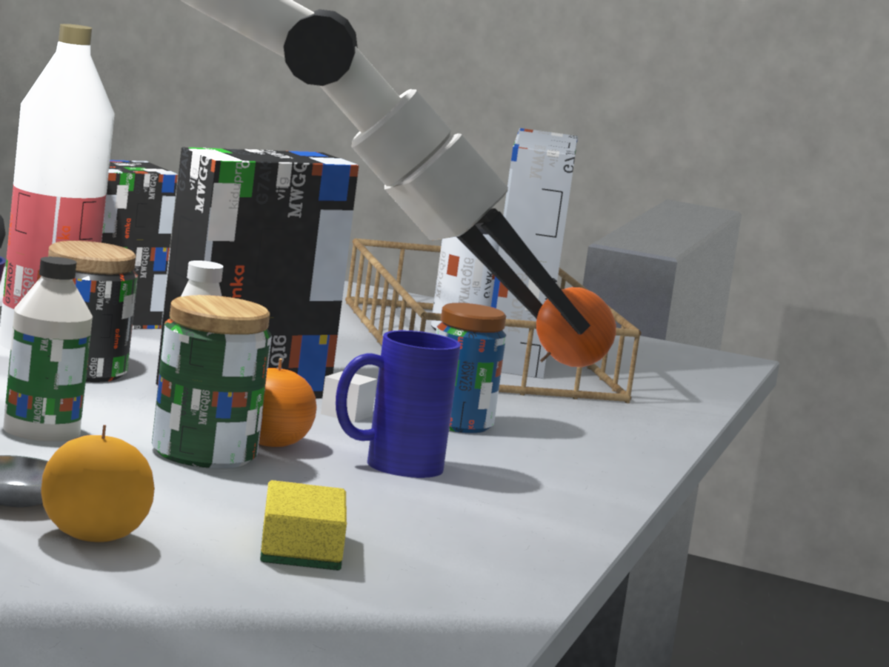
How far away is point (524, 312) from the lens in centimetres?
245.4

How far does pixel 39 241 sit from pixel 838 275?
84.79 inches

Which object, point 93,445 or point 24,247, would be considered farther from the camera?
point 24,247

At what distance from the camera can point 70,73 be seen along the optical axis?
2242 mm

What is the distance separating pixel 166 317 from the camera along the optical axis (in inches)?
87.03

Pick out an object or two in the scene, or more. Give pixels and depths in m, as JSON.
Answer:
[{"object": "sponge", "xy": [304, 525], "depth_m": 1.748}, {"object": "box", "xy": [537, 228], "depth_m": 2.435}]

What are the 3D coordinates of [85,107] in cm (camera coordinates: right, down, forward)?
(-33.6, -21.1, 224.0)

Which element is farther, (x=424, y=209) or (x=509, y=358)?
(x=509, y=358)

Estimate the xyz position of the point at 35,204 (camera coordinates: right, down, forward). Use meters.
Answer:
(-0.385, -0.121, 2.252)

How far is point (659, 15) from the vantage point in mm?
4184

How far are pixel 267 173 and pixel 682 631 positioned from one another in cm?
189.7

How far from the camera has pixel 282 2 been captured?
1819 millimetres

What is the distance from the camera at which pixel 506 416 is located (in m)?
2.286

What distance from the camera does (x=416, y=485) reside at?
2.011 metres

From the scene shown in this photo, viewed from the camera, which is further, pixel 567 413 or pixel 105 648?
pixel 567 413

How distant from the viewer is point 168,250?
244.2 cm

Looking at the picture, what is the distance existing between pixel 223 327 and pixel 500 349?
33.9 centimetres

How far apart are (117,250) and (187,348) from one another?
29.9 centimetres
